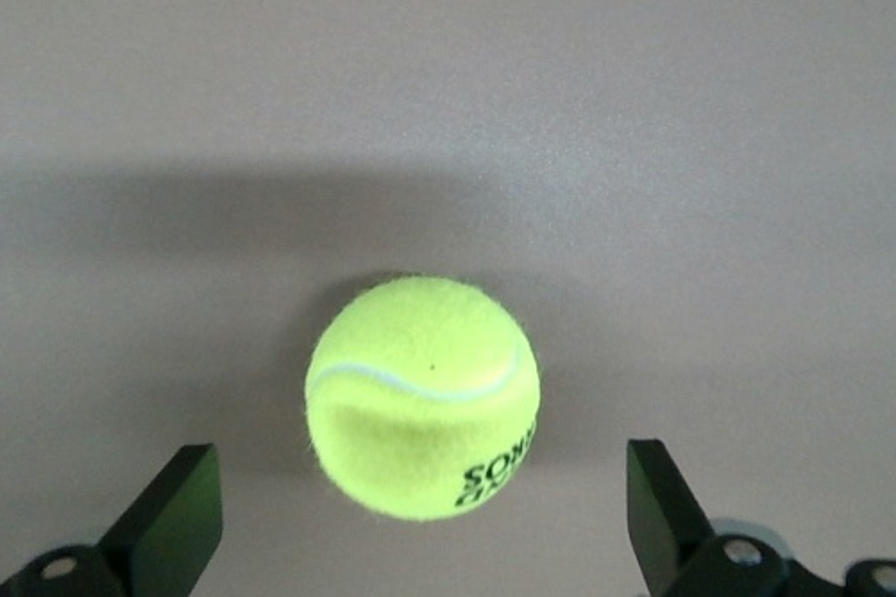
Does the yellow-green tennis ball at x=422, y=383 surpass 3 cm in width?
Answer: yes
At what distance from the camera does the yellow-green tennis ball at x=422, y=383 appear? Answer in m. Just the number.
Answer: 0.161
